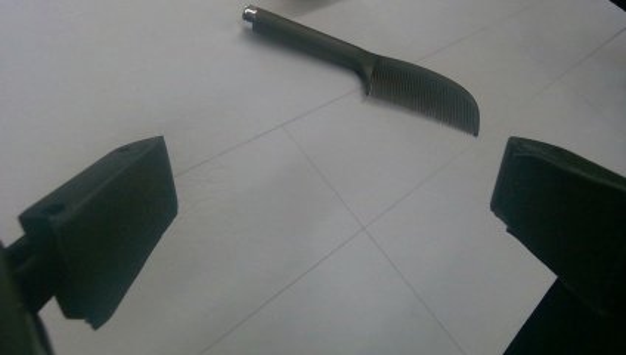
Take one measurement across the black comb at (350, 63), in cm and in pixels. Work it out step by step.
Actual size ≈ 20.8 cm
Edges: (253, 27), (479, 113)
Apparent size = sqrt((479 - 253)^2 + (113 - 27)^2) = 242 px
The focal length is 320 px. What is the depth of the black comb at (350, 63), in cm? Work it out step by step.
Distance from the camera = focal length * actual size / apparent size = 320 * 20.8 / 242 = 27.5 cm
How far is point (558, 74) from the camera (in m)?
0.347
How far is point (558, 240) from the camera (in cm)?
7.0
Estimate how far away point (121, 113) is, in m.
0.208
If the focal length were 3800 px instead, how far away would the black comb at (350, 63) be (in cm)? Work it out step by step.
Distance from the camera = focal length * actual size / apparent size = 3800 * 20.8 / 242 = 326.6 cm
